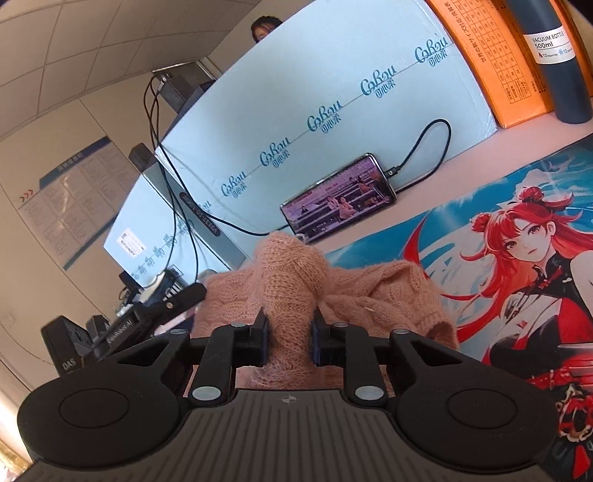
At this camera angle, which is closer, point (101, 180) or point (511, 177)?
point (511, 177)

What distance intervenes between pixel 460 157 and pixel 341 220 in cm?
19.1

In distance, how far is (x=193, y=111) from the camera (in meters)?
0.359

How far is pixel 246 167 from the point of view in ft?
1.296

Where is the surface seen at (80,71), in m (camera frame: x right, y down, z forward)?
(-1.917, -1.629, 1.625)

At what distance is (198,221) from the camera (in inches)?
20.72

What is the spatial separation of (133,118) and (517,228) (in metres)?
3.226

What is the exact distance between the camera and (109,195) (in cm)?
206.4

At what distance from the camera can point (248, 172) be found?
1.310 ft

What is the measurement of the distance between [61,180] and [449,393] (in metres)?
2.652

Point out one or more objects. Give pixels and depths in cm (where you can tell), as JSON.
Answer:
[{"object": "pink knitted sweater", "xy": [378, 293]}, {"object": "printed desk mat", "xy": [519, 208], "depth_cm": 17.6}]

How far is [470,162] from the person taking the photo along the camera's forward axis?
280mm

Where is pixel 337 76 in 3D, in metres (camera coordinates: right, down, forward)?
(0.064, -0.213, 0.294)

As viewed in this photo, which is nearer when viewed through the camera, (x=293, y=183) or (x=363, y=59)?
(x=363, y=59)

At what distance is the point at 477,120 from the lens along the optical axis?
0.903 feet

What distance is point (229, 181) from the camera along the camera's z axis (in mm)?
416

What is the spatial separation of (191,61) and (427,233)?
448.5cm

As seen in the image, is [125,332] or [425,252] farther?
[425,252]
